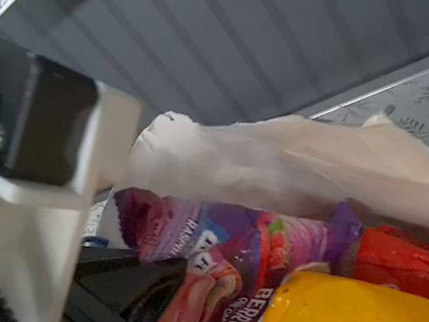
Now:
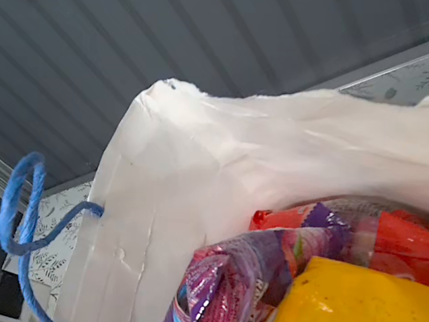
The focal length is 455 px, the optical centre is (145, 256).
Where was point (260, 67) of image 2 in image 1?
[263, 88]
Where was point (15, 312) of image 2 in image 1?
moved
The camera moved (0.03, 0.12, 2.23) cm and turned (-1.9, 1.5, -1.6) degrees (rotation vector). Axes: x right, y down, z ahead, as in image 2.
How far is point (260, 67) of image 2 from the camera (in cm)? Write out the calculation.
Same point in image 1: (263, 88)
Lens distortion: small, but non-square pixels can throw off triangulation
Estimated depth: about 61.5 cm
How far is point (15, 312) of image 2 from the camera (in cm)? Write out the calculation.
Same point in image 1: it moved, so can't triangulate
Estimated depth: about 35.1 cm
